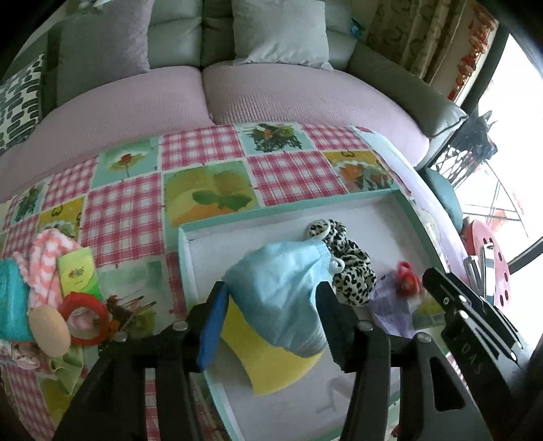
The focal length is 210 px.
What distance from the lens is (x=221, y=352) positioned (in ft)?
0.527

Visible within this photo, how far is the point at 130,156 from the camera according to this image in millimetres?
255

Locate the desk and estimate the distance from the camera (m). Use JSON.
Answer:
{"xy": [122, 203], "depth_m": 0.218}

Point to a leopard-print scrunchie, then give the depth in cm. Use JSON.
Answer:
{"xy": [353, 267], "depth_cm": 17.1}

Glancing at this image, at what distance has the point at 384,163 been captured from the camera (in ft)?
1.105

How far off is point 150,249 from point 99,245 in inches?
2.94

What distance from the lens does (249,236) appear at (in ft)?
0.710

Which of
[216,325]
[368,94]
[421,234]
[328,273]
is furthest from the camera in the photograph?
[368,94]

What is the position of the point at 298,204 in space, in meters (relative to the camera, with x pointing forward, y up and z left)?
(0.219, 0.031, -0.030)

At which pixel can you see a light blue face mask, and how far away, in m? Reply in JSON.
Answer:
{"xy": [285, 288], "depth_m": 0.112}

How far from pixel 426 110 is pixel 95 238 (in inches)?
40.27

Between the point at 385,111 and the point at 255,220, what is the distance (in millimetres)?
639

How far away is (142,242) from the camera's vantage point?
0.656 ft

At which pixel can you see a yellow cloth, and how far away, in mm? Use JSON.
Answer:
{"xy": [271, 359], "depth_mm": 138}

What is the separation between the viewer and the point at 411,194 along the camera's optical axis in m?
0.303

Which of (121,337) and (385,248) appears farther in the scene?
(385,248)

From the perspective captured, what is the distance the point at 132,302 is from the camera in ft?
0.549

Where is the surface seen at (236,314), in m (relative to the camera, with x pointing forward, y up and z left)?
(0.151, -0.062, 0.026)

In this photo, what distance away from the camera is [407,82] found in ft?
1.860

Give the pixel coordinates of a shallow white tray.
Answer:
(339, 217)

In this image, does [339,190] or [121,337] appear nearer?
[121,337]

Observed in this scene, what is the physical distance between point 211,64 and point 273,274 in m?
0.894
